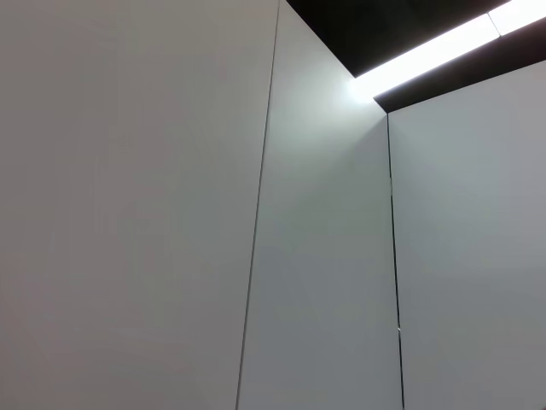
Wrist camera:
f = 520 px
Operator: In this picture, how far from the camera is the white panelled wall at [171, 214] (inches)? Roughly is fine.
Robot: Roughly 22 in.
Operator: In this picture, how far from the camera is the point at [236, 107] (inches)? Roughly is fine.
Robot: Roughly 28 in.
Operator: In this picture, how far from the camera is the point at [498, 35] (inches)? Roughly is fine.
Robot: Roughly 105 in.
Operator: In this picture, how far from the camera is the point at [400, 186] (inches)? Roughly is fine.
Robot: Roughly 45 in.
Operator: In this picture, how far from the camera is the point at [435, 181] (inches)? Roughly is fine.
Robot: Roughly 42 in.
